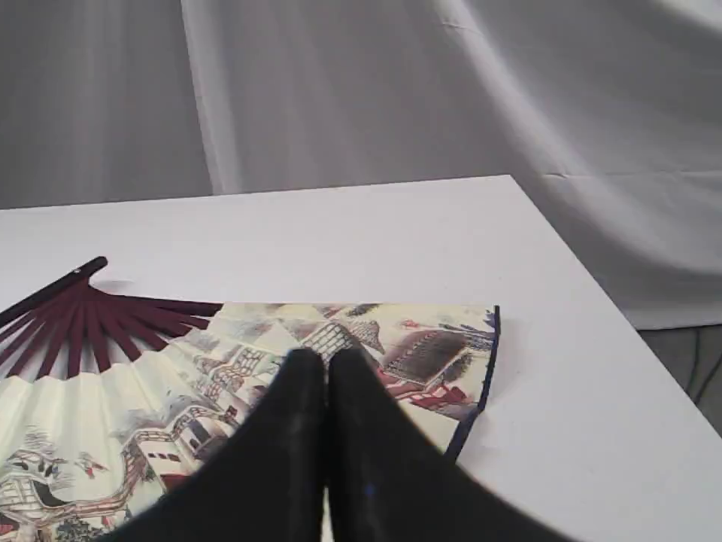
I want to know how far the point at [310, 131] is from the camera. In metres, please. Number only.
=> 0.893
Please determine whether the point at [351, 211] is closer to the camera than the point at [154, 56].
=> Yep
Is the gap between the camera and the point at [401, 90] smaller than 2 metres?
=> Yep
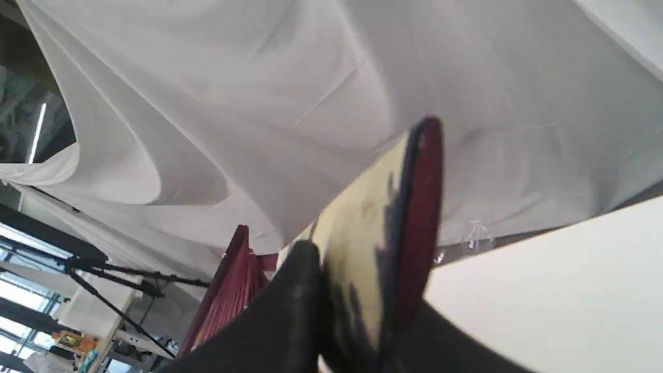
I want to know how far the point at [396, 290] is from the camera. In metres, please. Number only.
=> 0.077
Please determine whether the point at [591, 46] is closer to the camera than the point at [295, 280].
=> Nope
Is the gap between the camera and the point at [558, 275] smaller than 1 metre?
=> Yep
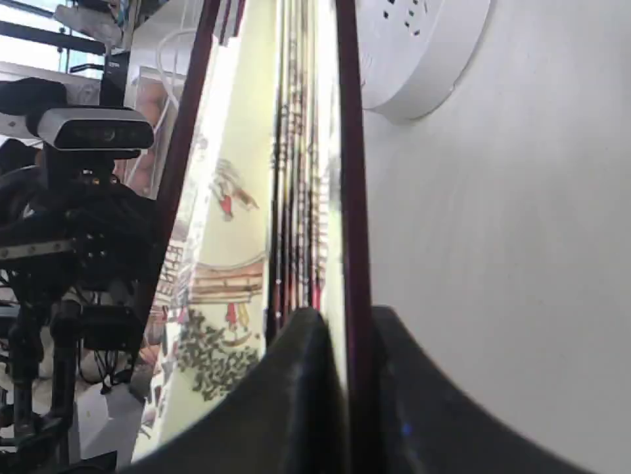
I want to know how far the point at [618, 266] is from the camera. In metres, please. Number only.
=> 0.232
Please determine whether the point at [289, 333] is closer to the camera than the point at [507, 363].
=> Yep
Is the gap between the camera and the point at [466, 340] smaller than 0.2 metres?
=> Nope
